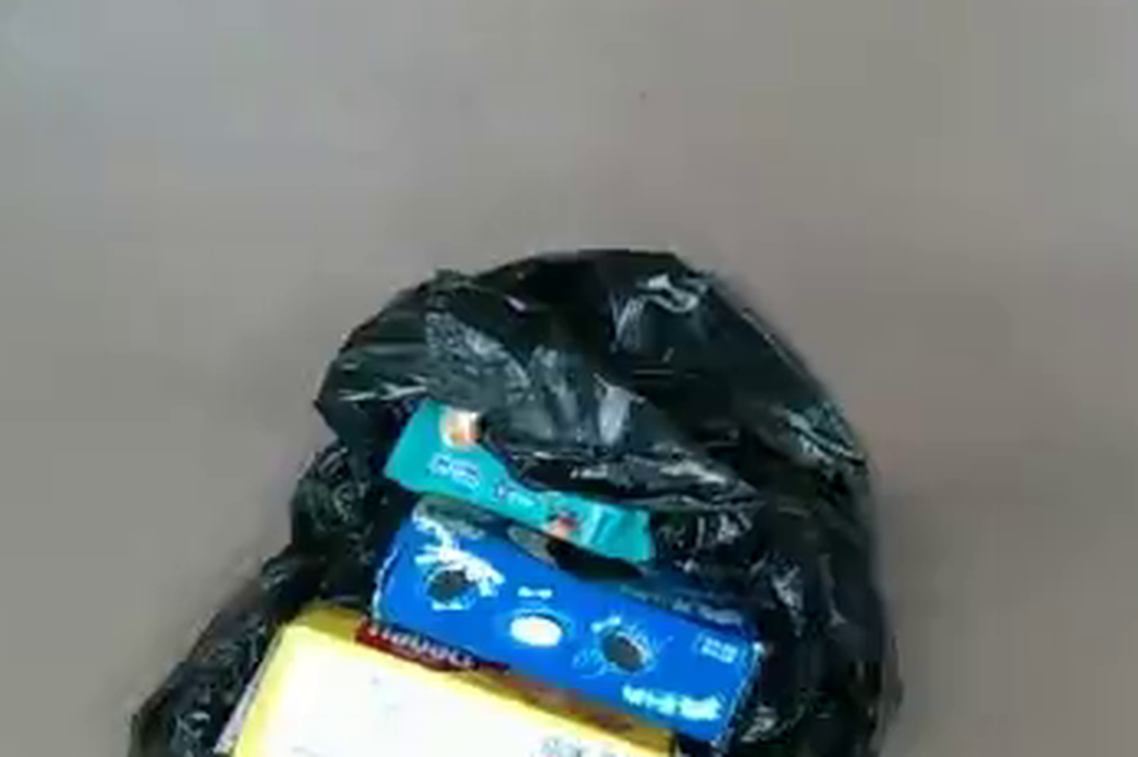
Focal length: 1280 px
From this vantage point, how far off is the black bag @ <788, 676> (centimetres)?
63.7 centimetres or so.
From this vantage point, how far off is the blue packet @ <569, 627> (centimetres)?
59.1 centimetres, roughly.
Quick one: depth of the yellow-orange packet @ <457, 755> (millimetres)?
629 millimetres from the camera.
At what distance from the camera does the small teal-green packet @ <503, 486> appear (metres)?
Close to 0.561 metres.
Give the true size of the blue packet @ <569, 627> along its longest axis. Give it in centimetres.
I make the blue packet @ <569, 627> about 17.7 centimetres.
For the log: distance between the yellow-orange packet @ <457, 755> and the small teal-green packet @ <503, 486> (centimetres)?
It's about 15.6 centimetres.
